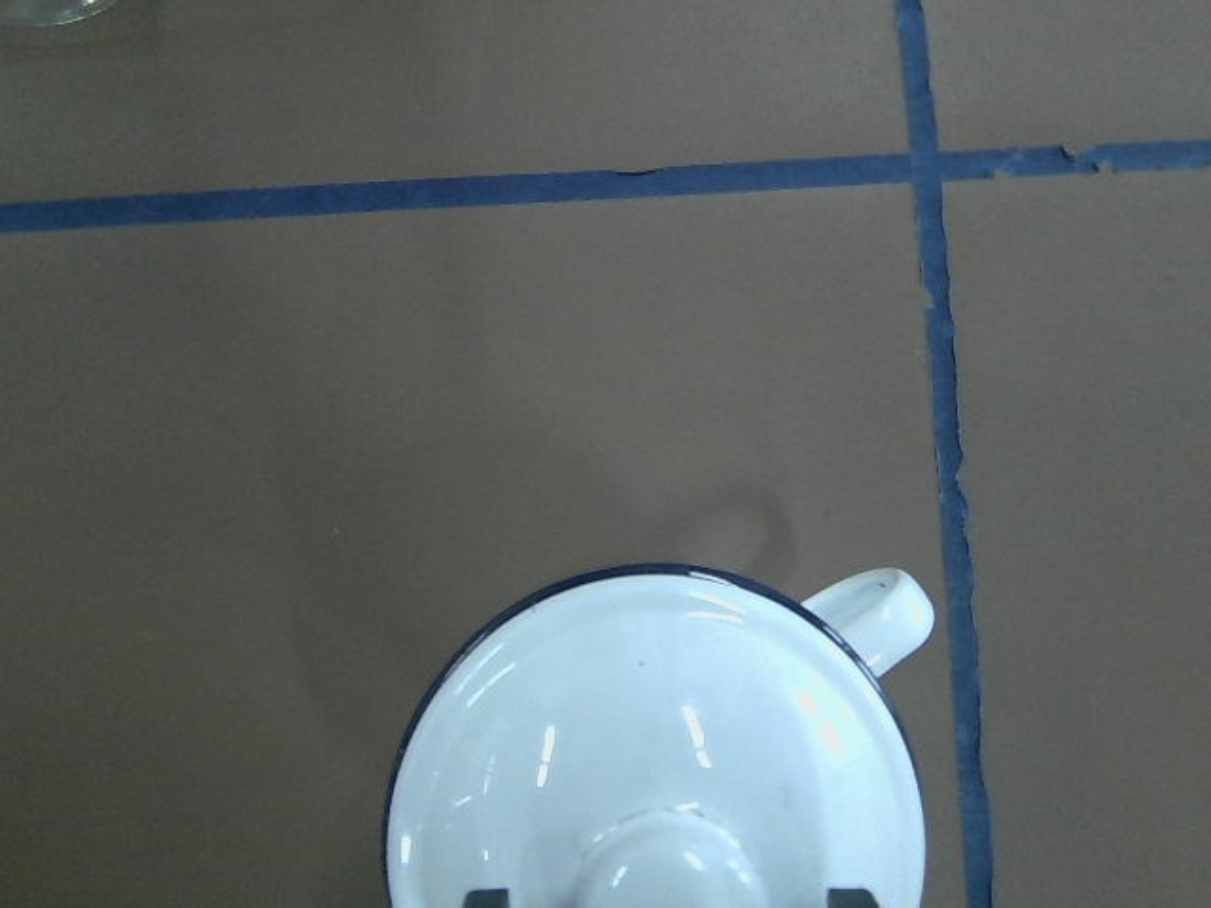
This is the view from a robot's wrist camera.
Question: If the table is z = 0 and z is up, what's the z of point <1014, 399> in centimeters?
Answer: 0.0

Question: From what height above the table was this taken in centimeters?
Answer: 28.3

